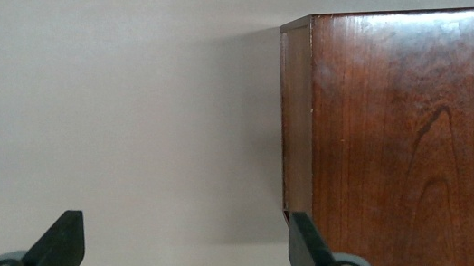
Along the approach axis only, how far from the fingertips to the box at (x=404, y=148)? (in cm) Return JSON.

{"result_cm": 25.8}

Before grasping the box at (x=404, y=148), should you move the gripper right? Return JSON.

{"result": true}

